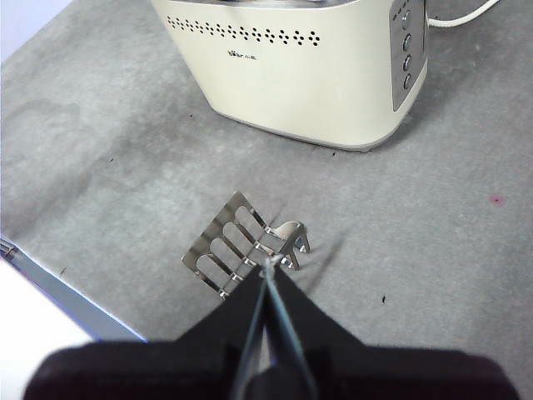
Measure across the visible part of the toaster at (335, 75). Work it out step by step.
Physical size ≈ 24.6 cm
Edges: (193, 75), (425, 75)
Size in pixels = 425 − 193 = 232 px
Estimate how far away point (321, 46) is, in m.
0.286
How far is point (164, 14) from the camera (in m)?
0.358
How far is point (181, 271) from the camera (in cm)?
38.2
